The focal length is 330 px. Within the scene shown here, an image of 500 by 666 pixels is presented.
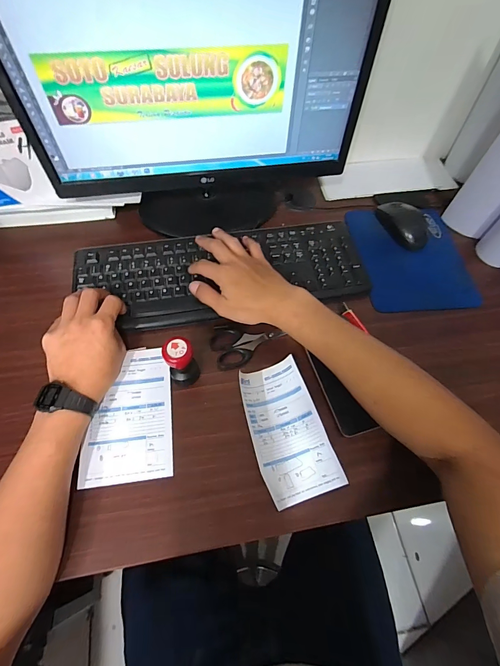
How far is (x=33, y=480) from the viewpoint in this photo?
32.3 centimetres

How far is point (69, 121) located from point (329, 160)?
36.3 centimetres

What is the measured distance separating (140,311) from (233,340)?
0.464ft

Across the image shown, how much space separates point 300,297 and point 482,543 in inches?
10.92

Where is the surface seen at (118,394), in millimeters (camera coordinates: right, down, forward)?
(-168, 79, 423)

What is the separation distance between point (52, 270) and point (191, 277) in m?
0.242

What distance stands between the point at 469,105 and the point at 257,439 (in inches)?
27.19

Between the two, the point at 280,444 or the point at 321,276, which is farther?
the point at 321,276

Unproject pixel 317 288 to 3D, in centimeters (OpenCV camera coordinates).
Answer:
(10.1, -6.7, 49.4)

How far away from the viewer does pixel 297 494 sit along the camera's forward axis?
1.239ft

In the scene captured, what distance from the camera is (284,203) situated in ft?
1.990

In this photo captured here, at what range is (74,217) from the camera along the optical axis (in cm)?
56.4

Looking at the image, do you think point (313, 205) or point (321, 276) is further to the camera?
point (313, 205)

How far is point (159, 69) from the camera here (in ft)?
1.246

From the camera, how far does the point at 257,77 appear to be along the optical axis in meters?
0.402

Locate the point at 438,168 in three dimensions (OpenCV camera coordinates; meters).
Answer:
(0.382, -0.333, 0.668)

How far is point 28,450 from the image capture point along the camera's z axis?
1.112 ft

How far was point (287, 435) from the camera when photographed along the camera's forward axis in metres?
0.409

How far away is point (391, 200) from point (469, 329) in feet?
0.886

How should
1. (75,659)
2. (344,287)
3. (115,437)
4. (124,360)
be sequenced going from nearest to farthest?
(115,437), (124,360), (344,287), (75,659)

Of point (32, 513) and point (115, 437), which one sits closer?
point (32, 513)

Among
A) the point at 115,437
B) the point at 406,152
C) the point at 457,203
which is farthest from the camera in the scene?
the point at 406,152

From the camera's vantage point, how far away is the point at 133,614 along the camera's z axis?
51.2 centimetres
